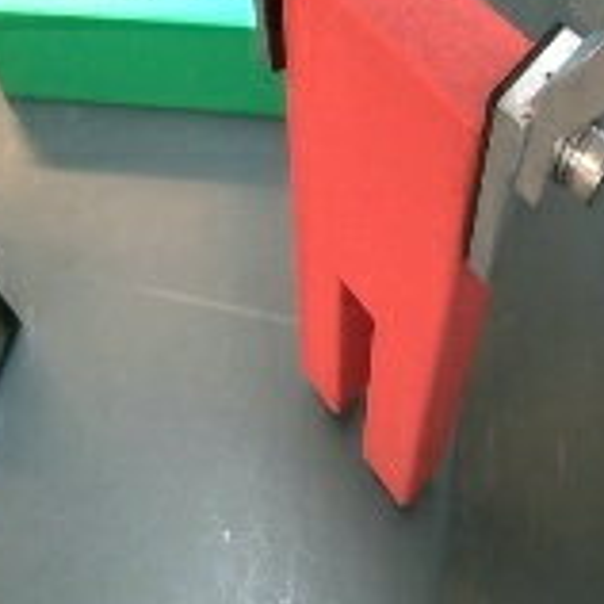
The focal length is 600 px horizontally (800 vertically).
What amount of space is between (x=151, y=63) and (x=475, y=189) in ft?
0.79

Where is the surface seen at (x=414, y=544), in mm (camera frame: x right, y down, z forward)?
(46, 73, 243)

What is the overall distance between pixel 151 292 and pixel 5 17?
5.22 inches

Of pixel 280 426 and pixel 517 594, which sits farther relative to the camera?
pixel 280 426

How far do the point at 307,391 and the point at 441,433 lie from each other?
7.5 centimetres

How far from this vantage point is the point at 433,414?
193mm

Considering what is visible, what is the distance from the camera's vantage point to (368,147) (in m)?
0.14

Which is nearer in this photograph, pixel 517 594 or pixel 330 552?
pixel 517 594

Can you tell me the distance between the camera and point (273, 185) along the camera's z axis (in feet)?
1.03

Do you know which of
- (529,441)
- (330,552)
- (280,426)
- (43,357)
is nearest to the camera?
(529,441)

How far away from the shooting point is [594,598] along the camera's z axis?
0.18 meters

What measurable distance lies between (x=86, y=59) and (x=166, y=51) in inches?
1.83

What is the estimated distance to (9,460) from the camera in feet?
0.89

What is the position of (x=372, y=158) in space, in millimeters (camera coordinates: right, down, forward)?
(18, -27, 145)

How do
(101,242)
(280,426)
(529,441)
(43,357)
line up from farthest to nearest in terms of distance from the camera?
(101,242)
(43,357)
(280,426)
(529,441)

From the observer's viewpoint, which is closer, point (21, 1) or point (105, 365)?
point (105, 365)

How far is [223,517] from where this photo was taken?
0.834 ft

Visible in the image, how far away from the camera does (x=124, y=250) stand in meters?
0.31

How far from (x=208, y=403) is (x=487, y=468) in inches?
4.81

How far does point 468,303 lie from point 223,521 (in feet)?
0.46

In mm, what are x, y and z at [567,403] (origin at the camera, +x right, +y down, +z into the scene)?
(95, 27, 208)

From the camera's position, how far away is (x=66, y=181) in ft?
1.07

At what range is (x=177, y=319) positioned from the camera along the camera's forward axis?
0.953ft
